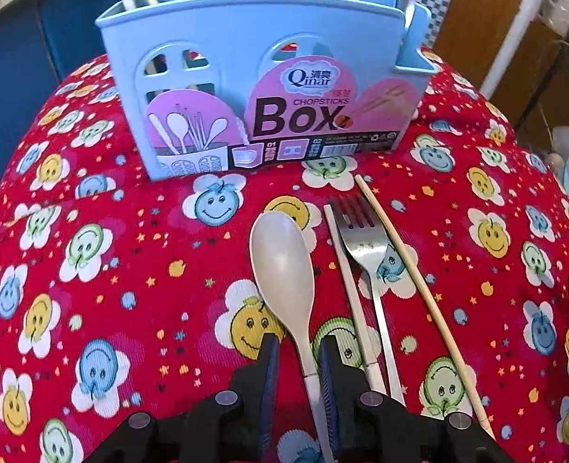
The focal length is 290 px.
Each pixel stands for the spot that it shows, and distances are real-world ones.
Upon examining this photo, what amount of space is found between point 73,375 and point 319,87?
19.5 cm

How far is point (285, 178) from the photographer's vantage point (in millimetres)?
173

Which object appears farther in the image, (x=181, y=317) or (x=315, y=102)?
(x=315, y=102)

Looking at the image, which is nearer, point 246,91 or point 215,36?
point 215,36

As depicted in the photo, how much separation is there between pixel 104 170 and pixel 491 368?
0.294 meters

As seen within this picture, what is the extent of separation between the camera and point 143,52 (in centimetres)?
10.1

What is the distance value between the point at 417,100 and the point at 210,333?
0.611 ft

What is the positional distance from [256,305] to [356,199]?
0.085m

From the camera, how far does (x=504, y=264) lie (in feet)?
0.479

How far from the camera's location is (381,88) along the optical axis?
148 mm

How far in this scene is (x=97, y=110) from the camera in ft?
0.723

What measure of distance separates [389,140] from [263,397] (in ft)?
0.604

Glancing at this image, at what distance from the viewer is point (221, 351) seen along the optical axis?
4.63 inches

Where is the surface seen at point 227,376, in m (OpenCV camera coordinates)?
(-0.026, 0.062, 0.111)

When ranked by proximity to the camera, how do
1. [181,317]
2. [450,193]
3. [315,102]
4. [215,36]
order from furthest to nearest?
1. [450,193]
2. [315,102]
3. [181,317]
4. [215,36]

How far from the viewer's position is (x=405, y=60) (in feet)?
0.550

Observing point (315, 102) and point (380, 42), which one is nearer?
point (380, 42)

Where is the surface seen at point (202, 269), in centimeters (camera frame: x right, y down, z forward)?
(-4.1, 1.8, 13.9)

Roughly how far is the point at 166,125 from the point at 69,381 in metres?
0.141

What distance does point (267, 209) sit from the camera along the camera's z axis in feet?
0.524

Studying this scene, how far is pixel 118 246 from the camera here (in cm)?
14.4

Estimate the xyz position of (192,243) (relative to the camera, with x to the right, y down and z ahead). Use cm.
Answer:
(-4.9, 0.6, 14.6)

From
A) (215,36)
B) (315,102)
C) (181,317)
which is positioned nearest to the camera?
(215,36)
